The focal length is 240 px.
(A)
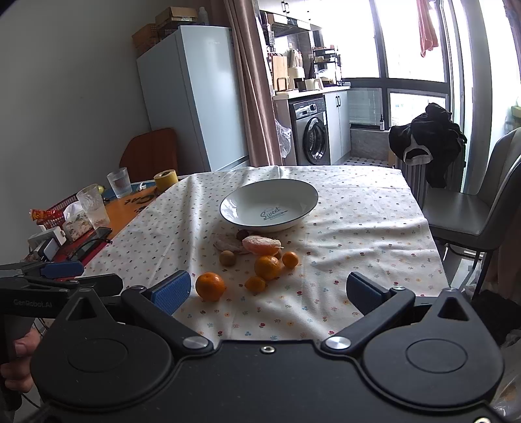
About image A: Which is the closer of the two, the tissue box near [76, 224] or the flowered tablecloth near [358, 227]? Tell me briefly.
The flowered tablecloth is closer.
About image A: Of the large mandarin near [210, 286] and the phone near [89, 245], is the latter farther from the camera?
yes
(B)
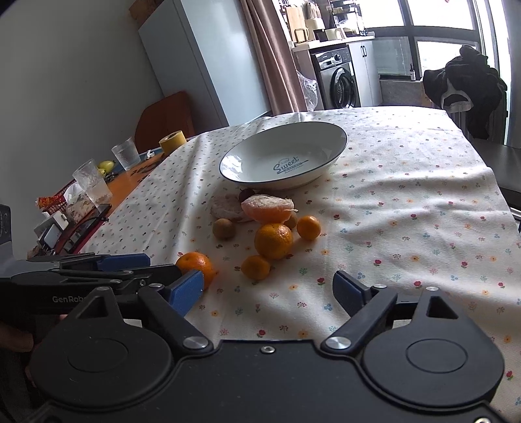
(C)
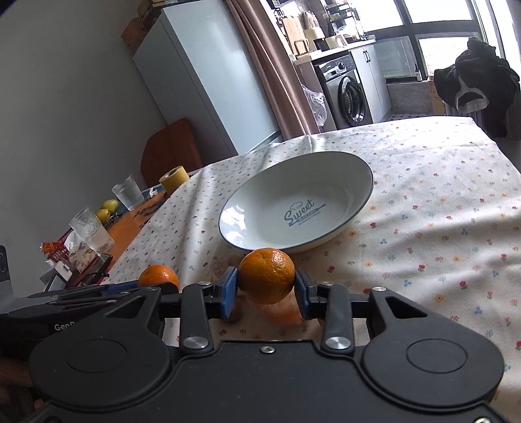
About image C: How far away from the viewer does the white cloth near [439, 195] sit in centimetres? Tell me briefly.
Maybe 23.5 cm.
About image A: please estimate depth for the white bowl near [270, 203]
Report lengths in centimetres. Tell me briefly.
Approximately 55.7 cm.
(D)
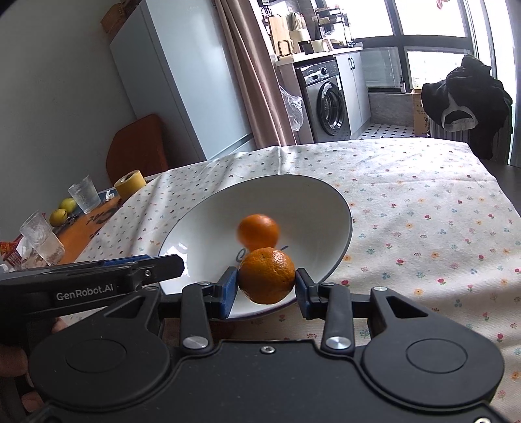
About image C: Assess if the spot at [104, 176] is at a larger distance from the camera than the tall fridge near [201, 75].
yes
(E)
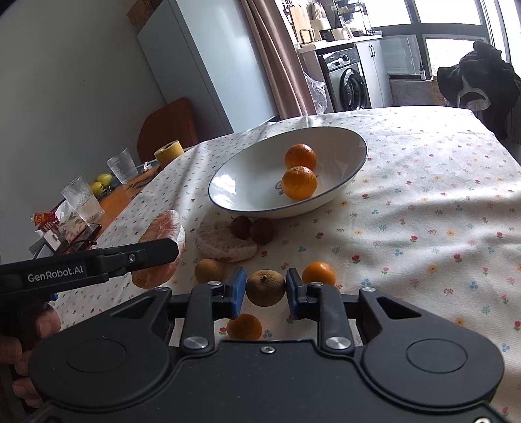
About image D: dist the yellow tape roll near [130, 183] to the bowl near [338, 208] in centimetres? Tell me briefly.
Just about 50.6 cm.
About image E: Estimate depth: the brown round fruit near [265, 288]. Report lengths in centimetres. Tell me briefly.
Around 12.1 cm.
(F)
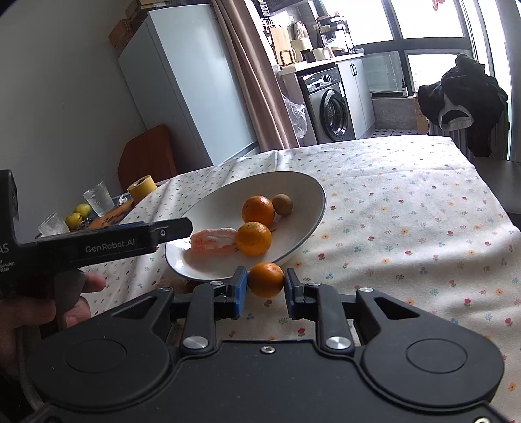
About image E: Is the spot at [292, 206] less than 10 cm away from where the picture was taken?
no
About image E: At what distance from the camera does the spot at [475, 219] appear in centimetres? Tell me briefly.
Maybe 16.5 cm.
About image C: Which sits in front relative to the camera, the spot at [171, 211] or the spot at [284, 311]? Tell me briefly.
The spot at [284, 311] is closer to the camera.
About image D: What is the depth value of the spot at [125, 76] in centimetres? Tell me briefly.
Around 102.1 cm.
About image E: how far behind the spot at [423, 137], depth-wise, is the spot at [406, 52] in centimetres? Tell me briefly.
The spot at [406, 52] sits 158.1 cm further back.
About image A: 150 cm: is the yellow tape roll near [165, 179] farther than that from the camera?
no
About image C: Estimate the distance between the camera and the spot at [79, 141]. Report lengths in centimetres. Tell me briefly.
It's roughly 101.6 cm from the lens.
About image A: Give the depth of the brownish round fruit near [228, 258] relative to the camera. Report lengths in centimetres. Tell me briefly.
Roughly 39.3 cm from the viewpoint.
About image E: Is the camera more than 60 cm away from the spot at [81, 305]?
no
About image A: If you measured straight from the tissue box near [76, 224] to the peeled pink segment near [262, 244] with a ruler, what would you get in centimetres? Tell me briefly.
Around 60.7 cm, point to point.
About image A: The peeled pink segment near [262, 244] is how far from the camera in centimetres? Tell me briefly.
Somewhere near 37.4 cm.
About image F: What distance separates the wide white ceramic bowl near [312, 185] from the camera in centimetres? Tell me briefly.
Roughly 29.7 cm.
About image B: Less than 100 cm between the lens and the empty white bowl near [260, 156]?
yes
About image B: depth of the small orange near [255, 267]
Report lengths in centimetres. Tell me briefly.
The small orange near [255, 267] sits about 22.6 cm away.
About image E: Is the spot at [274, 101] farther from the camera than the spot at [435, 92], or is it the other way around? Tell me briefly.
The spot at [435, 92].
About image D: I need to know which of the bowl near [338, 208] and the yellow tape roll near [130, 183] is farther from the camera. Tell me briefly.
The yellow tape roll, by depth.
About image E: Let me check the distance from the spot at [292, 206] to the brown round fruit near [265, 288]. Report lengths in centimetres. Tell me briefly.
roughly 10.8 cm
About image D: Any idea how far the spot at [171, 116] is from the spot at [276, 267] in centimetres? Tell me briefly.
I'd say 108.8 cm.
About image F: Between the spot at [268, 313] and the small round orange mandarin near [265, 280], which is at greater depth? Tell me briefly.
The spot at [268, 313] is more distant.
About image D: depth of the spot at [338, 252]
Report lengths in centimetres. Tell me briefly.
18.6 cm, roughly.
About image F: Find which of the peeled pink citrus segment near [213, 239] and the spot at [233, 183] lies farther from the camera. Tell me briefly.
That's the spot at [233, 183].
